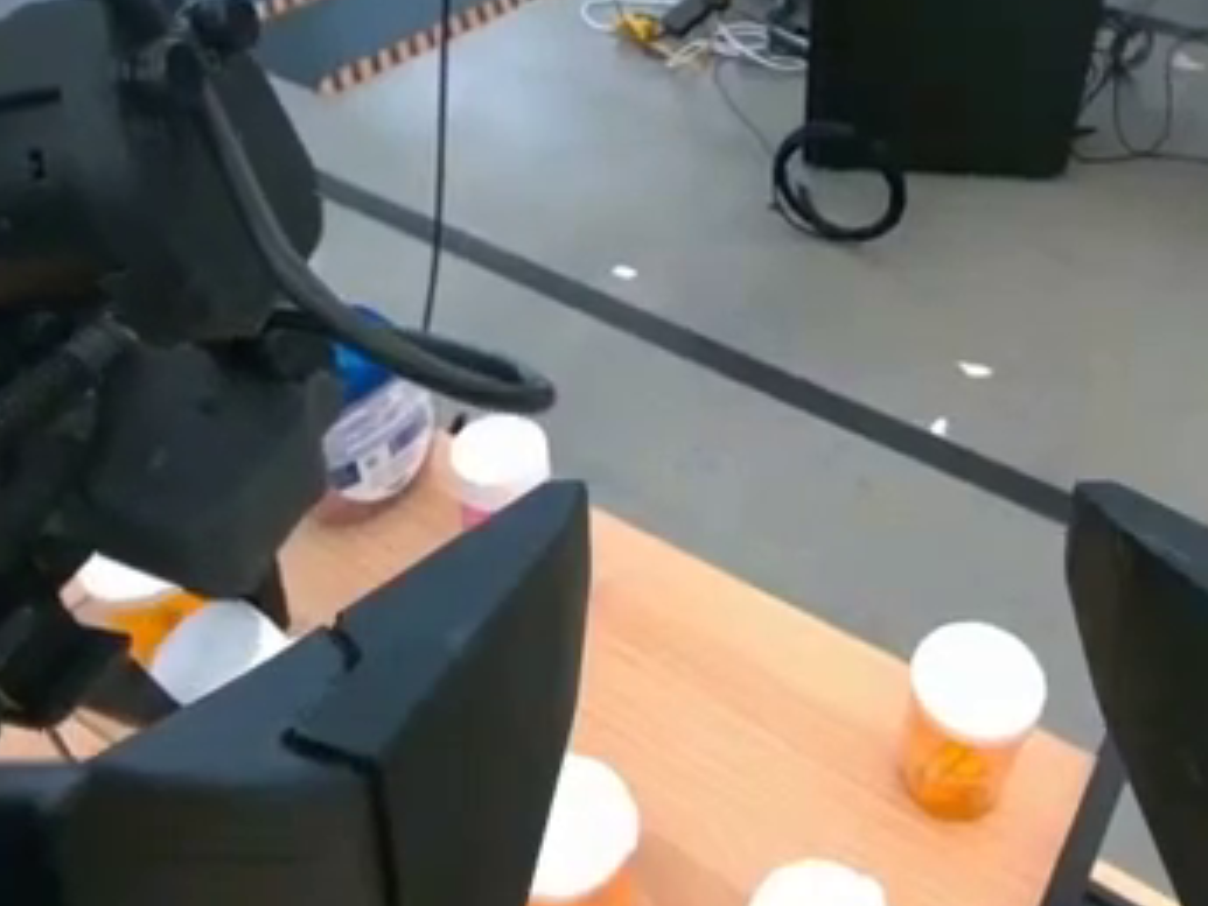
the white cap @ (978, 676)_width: 5 centimeters.
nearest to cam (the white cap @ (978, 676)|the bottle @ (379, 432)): The white cap.
